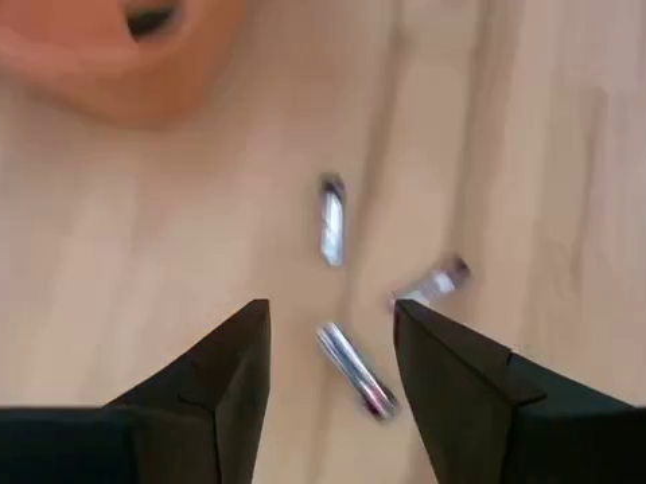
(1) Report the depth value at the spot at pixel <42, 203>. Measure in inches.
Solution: 8.3
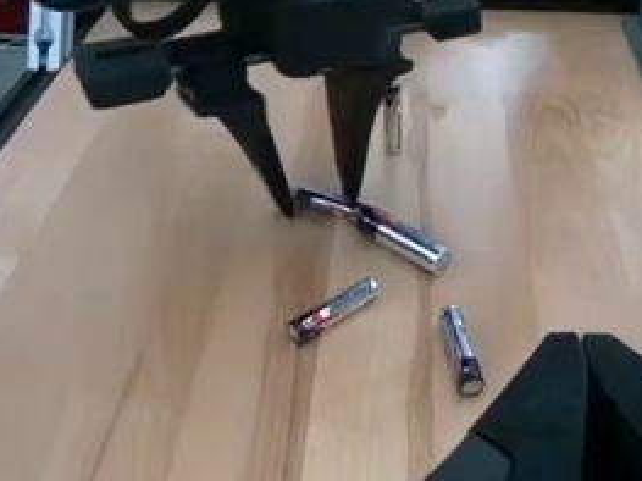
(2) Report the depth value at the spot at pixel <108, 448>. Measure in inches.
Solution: 12.3
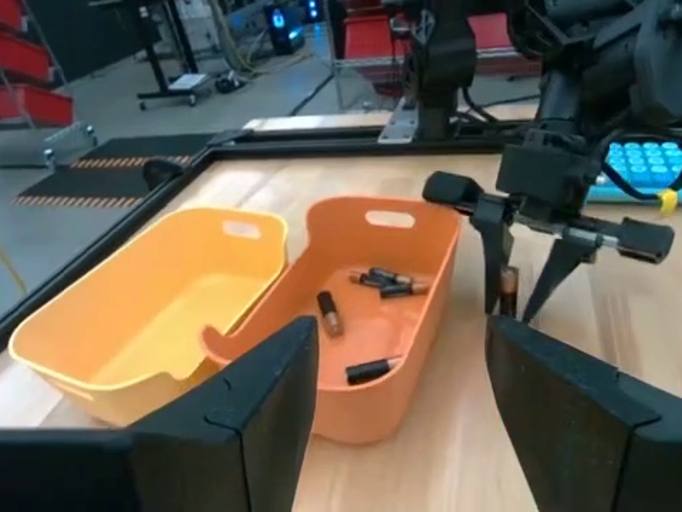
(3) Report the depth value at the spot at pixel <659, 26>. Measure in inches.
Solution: 10.0
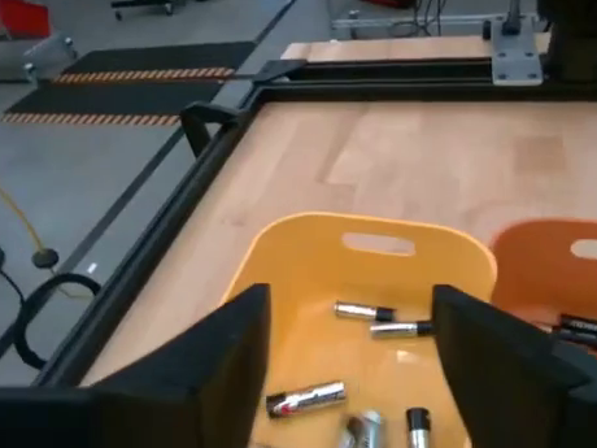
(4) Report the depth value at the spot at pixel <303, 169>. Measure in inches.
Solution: 17.4
